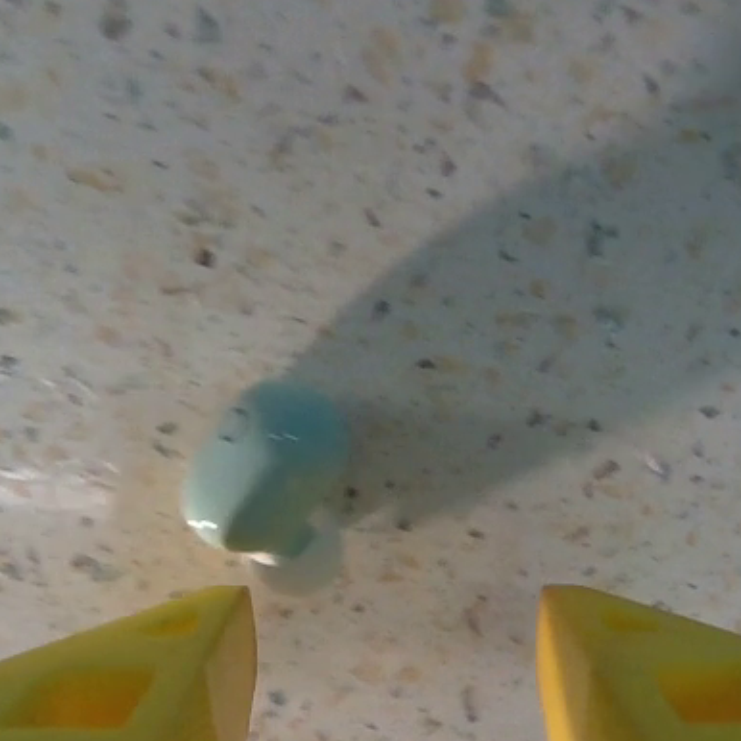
in gripper-cam coordinates, is the loose earbud an up move or a down move?
Up.

left or right of the jaws: the loose earbud
Left.

